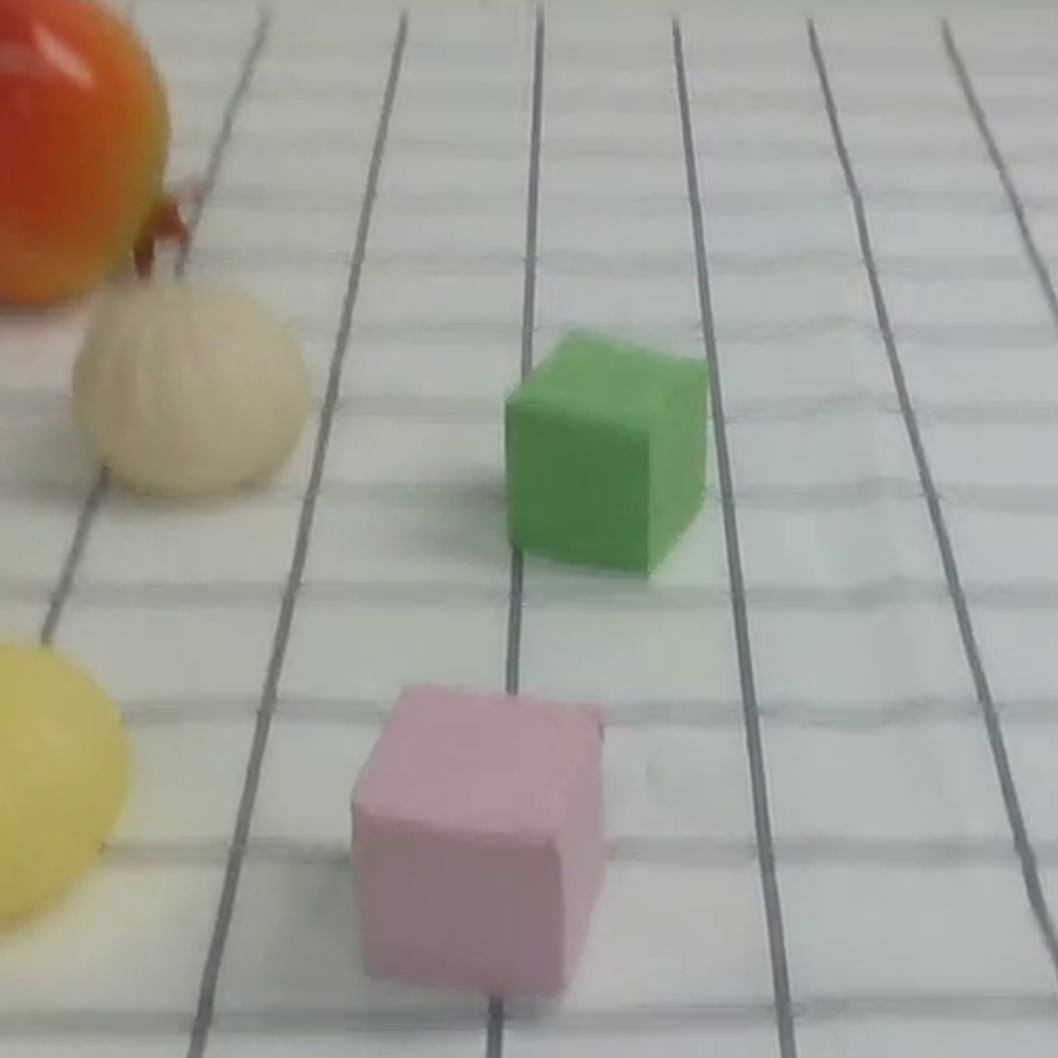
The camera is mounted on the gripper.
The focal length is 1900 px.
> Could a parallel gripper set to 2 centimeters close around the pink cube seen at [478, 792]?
No.
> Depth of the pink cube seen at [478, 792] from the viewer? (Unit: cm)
30.0 centimeters.
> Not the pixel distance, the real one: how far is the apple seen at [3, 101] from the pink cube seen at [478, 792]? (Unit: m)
0.251 meters.
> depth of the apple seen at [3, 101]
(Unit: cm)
44.8 centimeters.
